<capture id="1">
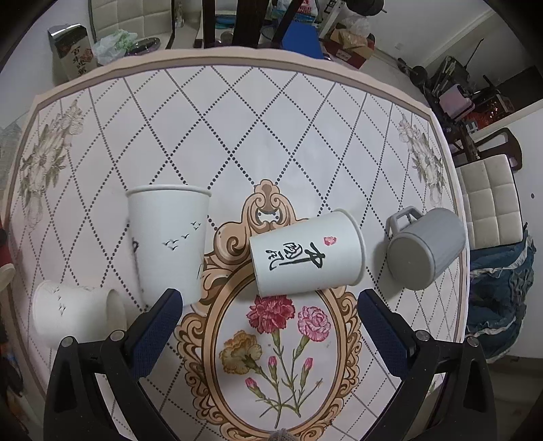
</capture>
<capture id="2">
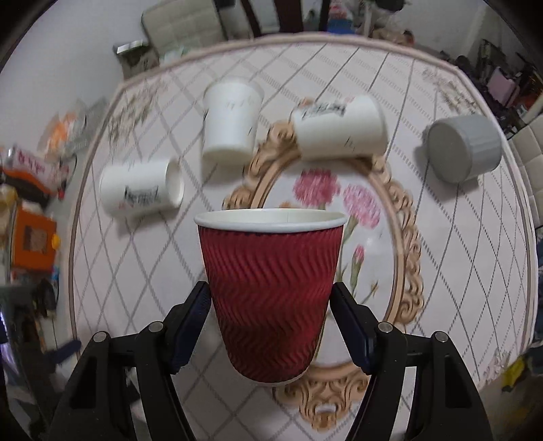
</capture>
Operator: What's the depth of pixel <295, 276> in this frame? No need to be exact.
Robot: 8 cm
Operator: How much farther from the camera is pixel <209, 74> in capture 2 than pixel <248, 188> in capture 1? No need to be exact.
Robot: 8 cm
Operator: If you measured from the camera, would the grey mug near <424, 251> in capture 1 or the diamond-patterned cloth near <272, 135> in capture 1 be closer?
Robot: the grey mug
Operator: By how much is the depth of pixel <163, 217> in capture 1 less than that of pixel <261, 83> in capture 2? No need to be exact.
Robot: 14 cm
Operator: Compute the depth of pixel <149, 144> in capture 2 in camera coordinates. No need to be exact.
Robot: 28 cm
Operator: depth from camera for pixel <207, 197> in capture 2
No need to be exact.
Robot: 24 cm
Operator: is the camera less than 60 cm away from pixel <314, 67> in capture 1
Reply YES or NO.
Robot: YES
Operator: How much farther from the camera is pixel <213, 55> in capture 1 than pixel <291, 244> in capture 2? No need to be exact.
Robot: 15 cm
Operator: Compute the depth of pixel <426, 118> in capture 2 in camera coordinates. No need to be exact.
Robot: 23 cm
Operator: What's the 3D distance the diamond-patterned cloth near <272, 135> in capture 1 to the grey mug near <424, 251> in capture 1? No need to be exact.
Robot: 22 cm
